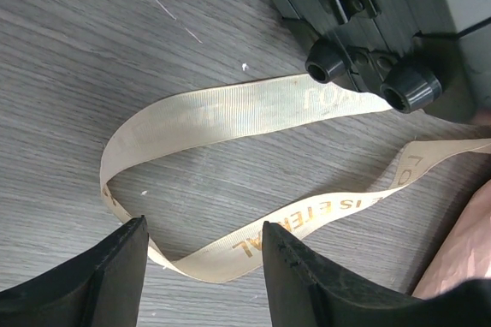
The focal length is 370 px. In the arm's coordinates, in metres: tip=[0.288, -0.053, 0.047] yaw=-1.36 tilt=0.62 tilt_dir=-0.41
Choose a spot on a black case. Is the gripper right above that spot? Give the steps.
Black case: at (447, 43)
Going straight down, the gripper lands at: (174, 194)
Offset right in the picture ≈ 0.045 m
Offset up in the picture ≈ 0.070 m
Picture right, in the arm's axes = (cos(yaw), sin(yaw)) = (cos(-1.36), sin(-1.36)) = (0.209, -0.978)
Picture up, in the arm's axes = (-sin(yaw), cos(yaw)) = (0.978, 0.209)
Move = offset right × picture right + offset up × picture up = 0.045 × (0.209, -0.978) + 0.070 × (0.978, 0.209) = (0.078, -0.029) m
New position = tip + move = (0.288, -0.053) + (0.078, -0.029) = (0.366, -0.082) m
Distance to move = √(0.078² + (-0.029)²) = 0.083 m
Lined up (within 0.02 m)? 0.083 ≥ 0.02, so no
